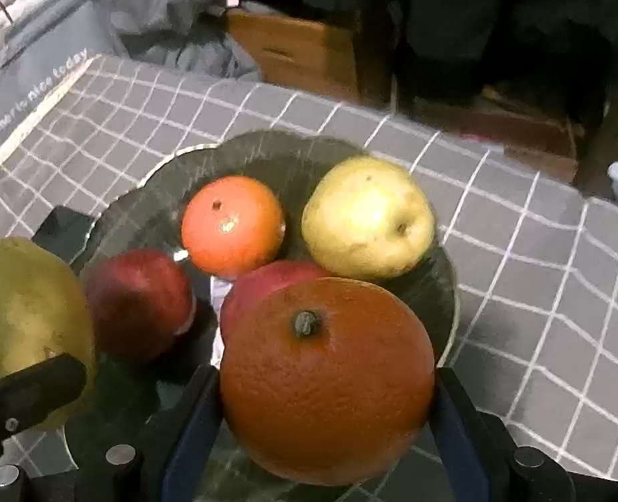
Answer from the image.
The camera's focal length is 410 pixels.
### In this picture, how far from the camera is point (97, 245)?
Its depth is about 26.0 cm.

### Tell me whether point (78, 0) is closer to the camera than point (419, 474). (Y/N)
N

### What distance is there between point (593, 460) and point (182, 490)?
I get 21.2 cm.

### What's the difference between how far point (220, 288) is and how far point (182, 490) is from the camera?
18.9 cm more distance.

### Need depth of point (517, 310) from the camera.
Estimated at 20.8 cm.

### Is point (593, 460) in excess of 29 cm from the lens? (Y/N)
N

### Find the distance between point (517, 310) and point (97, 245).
About 27.1 cm.

